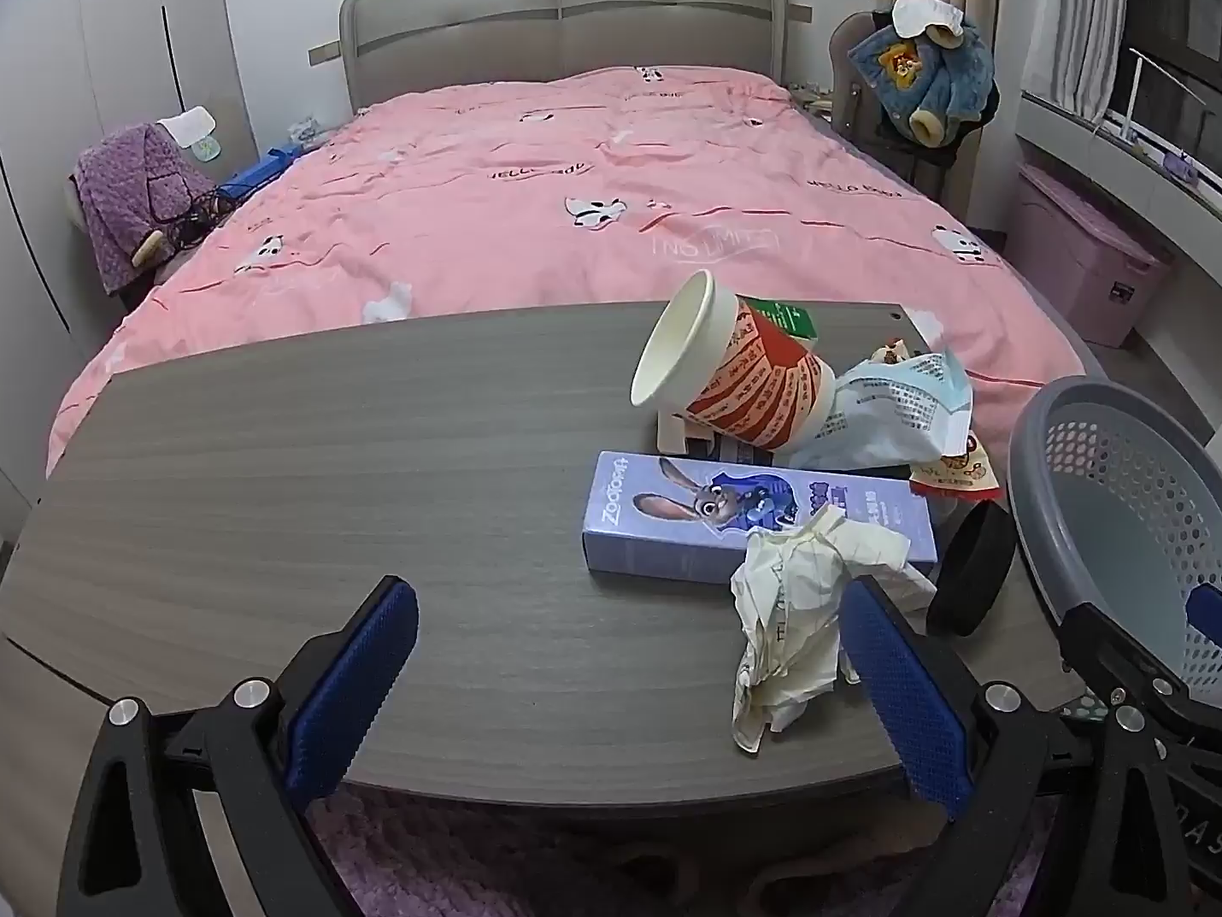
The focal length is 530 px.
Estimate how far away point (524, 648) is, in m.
0.205
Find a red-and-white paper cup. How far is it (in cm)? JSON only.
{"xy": [718, 365], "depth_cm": 21.4}
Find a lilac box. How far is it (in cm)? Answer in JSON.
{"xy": [660, 515], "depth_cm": 21.0}
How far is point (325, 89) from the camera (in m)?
1.743
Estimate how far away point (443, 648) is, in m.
0.204
